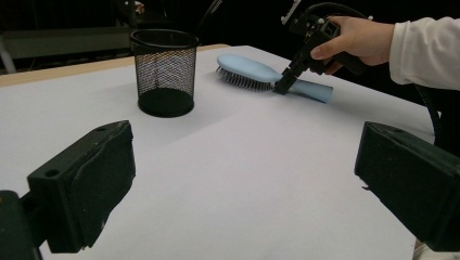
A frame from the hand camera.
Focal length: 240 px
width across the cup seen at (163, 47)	7.6 centimeters
